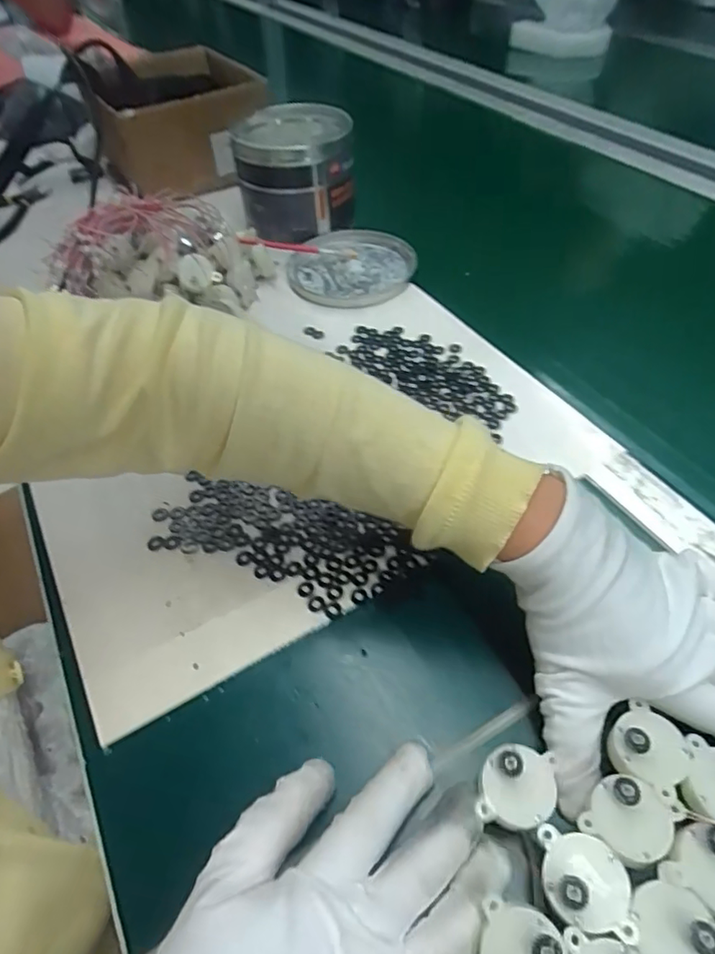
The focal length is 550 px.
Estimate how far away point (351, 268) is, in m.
0.572
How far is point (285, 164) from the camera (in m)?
0.567
